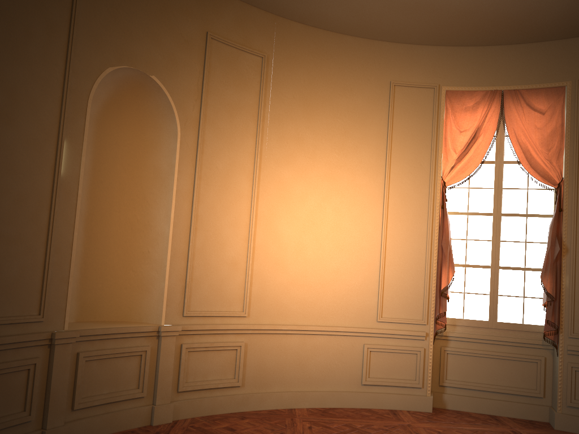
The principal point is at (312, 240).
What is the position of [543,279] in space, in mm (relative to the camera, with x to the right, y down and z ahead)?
(2490, 424, 5404)

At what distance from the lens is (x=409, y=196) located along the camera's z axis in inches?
230

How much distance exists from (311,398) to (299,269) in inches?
55.5

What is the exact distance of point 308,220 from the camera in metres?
5.59

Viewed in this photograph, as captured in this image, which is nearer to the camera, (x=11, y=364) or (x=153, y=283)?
(x=11, y=364)

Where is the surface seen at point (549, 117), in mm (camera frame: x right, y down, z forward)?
(2661, -1373, 5624)

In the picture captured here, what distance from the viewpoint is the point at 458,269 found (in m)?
5.95

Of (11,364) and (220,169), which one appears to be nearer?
(11,364)

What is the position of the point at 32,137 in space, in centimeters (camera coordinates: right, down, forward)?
(-199, -73, 355)

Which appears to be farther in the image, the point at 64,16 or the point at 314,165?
the point at 314,165

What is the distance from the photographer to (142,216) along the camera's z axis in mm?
4796

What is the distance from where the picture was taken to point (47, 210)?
369cm

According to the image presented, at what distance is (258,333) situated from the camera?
529 cm

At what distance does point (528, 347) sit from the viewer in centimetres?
567

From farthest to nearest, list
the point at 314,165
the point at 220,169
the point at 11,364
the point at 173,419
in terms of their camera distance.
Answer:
the point at 314,165, the point at 220,169, the point at 173,419, the point at 11,364

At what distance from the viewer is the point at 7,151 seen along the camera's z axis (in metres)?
3.37

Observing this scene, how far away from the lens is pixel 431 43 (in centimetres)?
592

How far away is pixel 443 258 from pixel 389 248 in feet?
2.00

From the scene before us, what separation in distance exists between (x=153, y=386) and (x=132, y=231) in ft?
4.77

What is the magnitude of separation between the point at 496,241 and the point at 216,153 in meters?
3.33

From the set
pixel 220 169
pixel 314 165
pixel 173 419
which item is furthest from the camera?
pixel 314 165

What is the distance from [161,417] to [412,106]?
4.30 meters

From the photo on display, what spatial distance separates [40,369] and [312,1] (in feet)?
13.9
